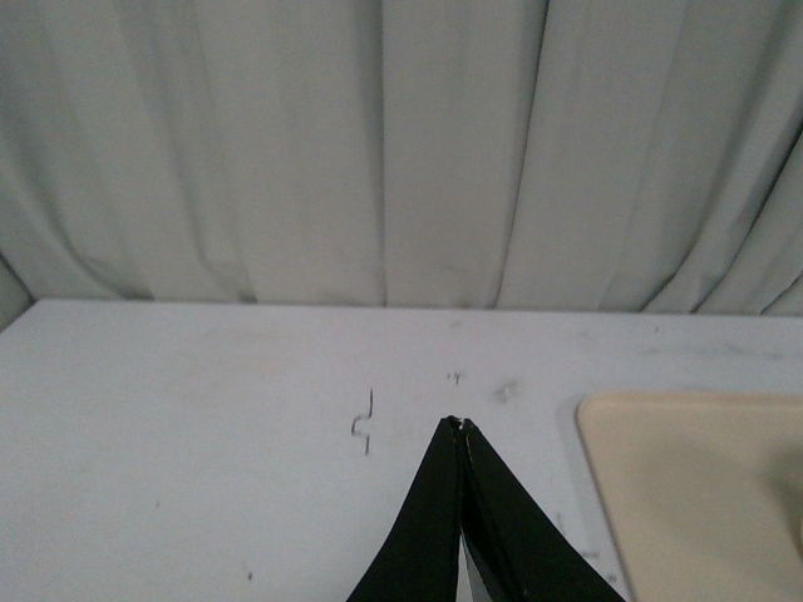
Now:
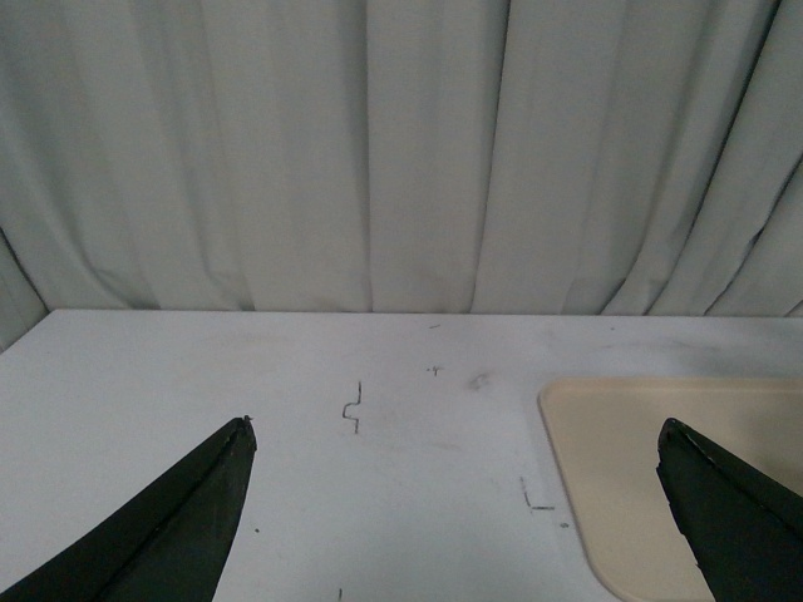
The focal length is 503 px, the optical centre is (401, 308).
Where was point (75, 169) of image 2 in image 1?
[50, 146]
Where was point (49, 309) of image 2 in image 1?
[34, 298]
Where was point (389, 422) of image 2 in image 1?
[405, 440]
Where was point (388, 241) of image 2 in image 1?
[405, 229]
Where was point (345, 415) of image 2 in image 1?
[354, 432]
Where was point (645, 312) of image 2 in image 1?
[694, 310]
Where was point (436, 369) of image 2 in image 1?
[457, 376]
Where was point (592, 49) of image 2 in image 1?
[659, 0]
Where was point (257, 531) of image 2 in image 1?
[251, 577]
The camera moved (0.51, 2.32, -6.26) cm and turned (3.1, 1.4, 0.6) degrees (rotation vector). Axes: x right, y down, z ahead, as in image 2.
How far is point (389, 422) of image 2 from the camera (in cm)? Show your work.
In image 1: (405, 440)
Lens distortion: small
Corrected for the turn = (405, 440) rotated by (-3.1, -1.4, -0.6) degrees = (394, 470)
Shift in y = 470 - 422 = 48 px
Pixels from centre = 470 - 308 = 162 px
Depth = (focal length * move down - pixels from centre * move ahead) / shift = (503 * 2.32 - 162 * (-6.26)) / 48 = (1166.96 - (-1014.12)) / 48 = 2181.08 / 48 = 45.4 cm
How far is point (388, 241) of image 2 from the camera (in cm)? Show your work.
In image 1: (405, 229)
Lens distortion: small
Corrected for the turn = (405, 229) rotated by (-3.1, -1.4, -0.6) degrees = (392, 257)
Shift in y = 257 - 241 = 16 px
Pixels from centre = 257 - 308 = -51 px
Depth = (focal length * move down - pixels from centre * move ahead) / shift = (503 * 2.32 - (-51) * (-6.26)) / 16 = (1166.96 - 319.26) / 16 = 847.7 / 16 = 53.0 cm
